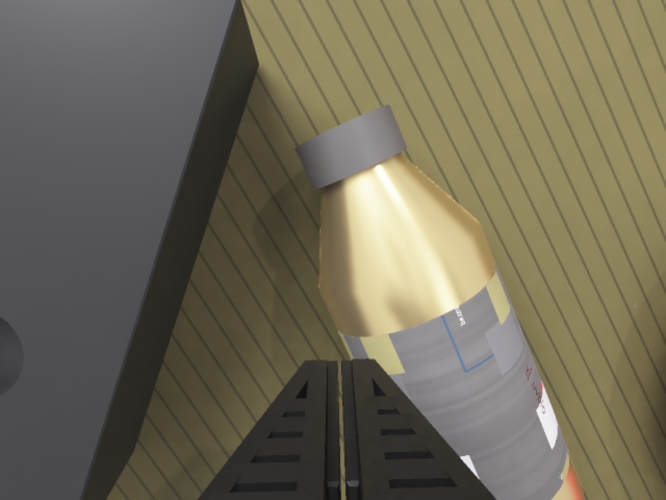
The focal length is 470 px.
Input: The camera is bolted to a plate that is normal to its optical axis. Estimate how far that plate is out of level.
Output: About 10 deg.
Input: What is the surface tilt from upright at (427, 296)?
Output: About 88 deg.
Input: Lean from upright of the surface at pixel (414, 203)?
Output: About 56 deg.
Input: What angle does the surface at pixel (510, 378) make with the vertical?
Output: About 62 deg.
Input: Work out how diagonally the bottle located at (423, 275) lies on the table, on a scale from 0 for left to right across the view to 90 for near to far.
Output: About 66 deg.
